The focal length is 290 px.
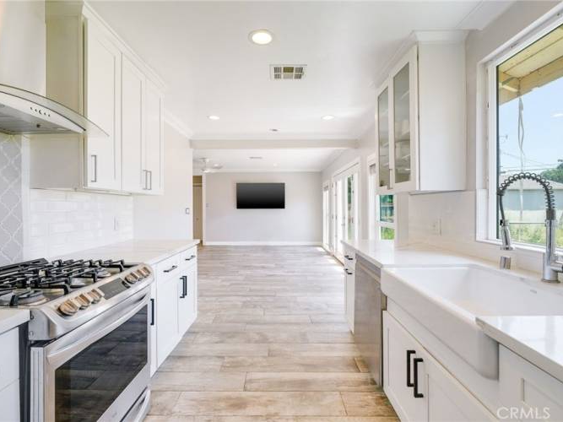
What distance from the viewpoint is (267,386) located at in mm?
2008

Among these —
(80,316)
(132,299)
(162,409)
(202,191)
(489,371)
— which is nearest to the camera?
(489,371)

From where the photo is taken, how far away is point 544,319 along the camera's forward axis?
86 centimetres

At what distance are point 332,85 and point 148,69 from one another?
5.61 feet

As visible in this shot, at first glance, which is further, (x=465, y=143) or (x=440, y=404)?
(x=465, y=143)

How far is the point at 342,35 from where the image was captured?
82.0 inches

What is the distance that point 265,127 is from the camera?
450 centimetres

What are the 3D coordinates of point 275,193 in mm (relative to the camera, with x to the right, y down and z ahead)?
(-193, -561, 9374)

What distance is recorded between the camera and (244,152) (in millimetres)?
6402

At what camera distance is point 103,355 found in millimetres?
1306

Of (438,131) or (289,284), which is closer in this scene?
(438,131)

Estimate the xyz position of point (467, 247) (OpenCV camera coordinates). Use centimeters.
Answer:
(130, 26, 204)

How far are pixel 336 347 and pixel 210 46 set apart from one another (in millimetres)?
2672

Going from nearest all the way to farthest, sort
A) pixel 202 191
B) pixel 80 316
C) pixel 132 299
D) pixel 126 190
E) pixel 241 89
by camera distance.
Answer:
pixel 80 316, pixel 132 299, pixel 126 190, pixel 241 89, pixel 202 191

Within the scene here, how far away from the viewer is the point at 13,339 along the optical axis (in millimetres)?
929

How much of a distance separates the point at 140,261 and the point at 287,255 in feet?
18.8

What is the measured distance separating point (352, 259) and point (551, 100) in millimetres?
1606

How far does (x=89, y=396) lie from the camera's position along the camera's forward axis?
1.20m

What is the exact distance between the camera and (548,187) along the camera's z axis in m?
1.28

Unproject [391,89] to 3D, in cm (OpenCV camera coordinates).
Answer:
(93, -102, 246)

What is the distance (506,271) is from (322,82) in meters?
2.21

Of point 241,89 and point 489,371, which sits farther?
point 241,89

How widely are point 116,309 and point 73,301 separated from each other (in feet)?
0.94
